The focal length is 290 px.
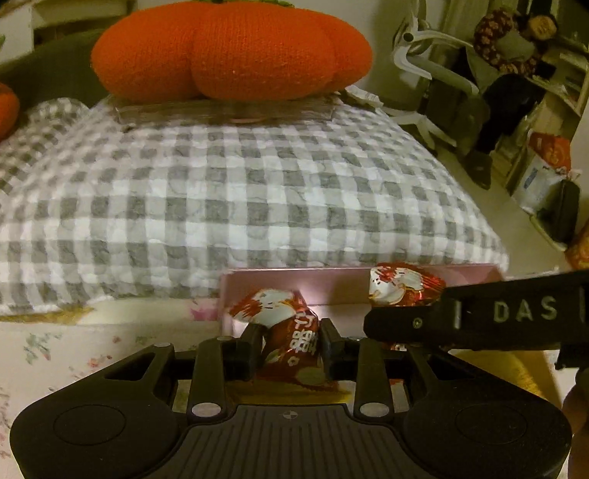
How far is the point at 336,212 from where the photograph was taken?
224mm

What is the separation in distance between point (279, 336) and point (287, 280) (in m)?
0.071

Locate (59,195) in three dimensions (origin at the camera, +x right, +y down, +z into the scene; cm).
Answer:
(-19.0, -3.9, 17.2)

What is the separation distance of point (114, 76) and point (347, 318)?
31.4 cm

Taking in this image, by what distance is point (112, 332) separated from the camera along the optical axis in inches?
6.90

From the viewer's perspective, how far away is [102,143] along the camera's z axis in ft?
0.763

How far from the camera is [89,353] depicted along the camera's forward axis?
0.517 feet

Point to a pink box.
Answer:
(291, 283)

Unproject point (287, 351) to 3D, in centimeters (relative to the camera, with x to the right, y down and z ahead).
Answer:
(-0.3, 5.1, 12.3)

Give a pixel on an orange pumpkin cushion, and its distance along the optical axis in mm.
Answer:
(229, 49), 204 mm

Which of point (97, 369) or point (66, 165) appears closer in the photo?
point (97, 369)

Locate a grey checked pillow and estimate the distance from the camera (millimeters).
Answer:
(233, 206), 206 millimeters

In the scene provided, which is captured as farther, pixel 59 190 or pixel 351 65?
pixel 351 65

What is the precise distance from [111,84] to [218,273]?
227mm

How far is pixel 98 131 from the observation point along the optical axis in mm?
253

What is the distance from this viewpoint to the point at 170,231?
0.190 m

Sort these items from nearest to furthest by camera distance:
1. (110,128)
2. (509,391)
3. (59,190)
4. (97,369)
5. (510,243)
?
1. (509,391)
2. (97,369)
3. (59,190)
4. (110,128)
5. (510,243)

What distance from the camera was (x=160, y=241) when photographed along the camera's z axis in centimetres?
18.8

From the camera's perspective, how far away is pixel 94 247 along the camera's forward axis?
0.567ft

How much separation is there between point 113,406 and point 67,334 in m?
0.174
